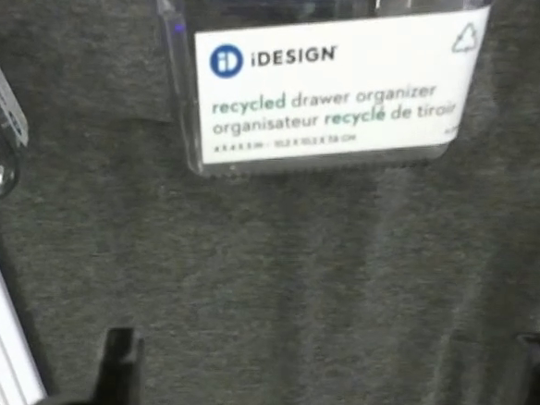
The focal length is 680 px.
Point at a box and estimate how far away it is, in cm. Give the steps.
Location: (333, 93)
Edge pixels: (169, 61), (476, 61)
Size in the image = 476 - 169 = 307 px
Physical size ≈ 9.0 cm
Depth = focal length · physical size / size in the image = 680 · 9.0 / 307 = 19.9 cm
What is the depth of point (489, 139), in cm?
29.5
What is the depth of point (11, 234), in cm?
30.5
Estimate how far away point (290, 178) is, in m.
0.298
